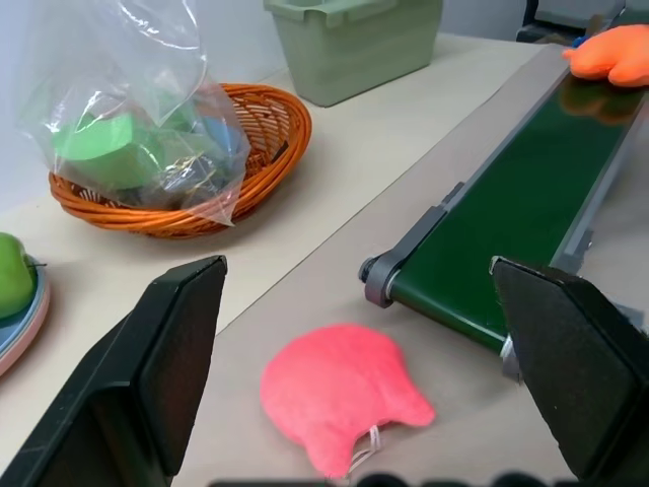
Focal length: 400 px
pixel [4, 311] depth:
322 millimetres
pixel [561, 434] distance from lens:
75 millimetres
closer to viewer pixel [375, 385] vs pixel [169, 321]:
Pixel [169, 321]
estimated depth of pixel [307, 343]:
265 millimetres
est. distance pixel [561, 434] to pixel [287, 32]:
596 millimetres
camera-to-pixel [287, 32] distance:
559 millimetres
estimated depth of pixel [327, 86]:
562 millimetres
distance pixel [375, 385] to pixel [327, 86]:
448 millimetres
